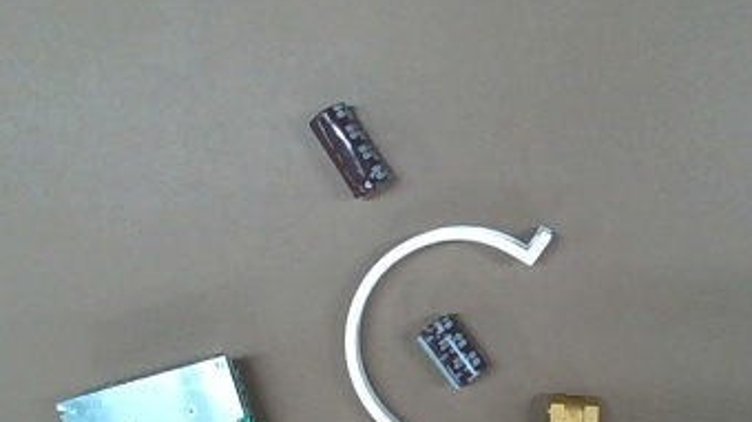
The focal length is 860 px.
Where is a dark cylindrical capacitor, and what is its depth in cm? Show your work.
Position in the image: (335, 124)
Endpoints: (325, 109), (377, 188)
Span in pixels = √((377 − 325)² + (188 − 109)²) = 95 px
True span ≈ 6.4 cm
Depth = focal length × true span ÷ span in pixels = 860 × 6.4 ÷ 95 = 57.9 cm
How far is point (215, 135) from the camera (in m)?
0.609
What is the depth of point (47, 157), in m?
0.617
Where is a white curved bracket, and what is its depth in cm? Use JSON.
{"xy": [474, 235], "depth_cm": 59.0}
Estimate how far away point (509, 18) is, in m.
0.586
